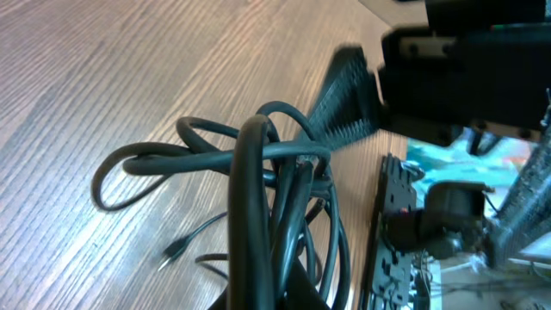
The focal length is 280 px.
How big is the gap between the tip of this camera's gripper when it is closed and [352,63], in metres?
0.127

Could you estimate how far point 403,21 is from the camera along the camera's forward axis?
2.300 ft

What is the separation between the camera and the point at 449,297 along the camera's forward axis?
146.6 centimetres

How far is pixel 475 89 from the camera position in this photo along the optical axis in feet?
0.469

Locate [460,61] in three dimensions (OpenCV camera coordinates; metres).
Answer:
(0.094, -0.048, 0.141)

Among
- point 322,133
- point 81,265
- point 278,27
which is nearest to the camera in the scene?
point 322,133

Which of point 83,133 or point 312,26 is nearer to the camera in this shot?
point 83,133

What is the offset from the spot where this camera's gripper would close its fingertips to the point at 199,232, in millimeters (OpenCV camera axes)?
(-94, 60, 248)

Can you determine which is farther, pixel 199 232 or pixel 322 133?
pixel 199 232

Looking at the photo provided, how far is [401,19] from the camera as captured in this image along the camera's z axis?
697 millimetres

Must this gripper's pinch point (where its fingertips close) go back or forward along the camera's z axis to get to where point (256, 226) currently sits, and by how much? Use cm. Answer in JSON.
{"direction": "back", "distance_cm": 2.6}

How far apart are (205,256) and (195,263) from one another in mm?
13

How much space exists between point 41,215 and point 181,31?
0.311 meters

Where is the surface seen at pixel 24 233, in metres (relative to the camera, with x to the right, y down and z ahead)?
(-0.246, 0.077, 0.271)

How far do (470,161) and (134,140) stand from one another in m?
1.142

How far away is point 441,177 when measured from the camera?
3.800 feet

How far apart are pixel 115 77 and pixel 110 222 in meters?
0.188

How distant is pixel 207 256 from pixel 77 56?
0.301 m

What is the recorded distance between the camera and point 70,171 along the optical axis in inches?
12.03

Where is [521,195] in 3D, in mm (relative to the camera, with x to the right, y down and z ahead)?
(74, 12, 83)

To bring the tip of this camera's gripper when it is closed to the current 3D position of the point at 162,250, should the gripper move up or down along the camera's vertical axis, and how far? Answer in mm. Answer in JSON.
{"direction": "down", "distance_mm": 75}

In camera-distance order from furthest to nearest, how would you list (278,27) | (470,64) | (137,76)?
(278,27)
(137,76)
(470,64)

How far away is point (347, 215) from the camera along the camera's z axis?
449 millimetres

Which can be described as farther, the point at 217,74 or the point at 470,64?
the point at 217,74

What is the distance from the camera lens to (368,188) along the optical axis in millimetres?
490

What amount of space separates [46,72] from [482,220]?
0.534 m

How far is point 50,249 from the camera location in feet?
0.903
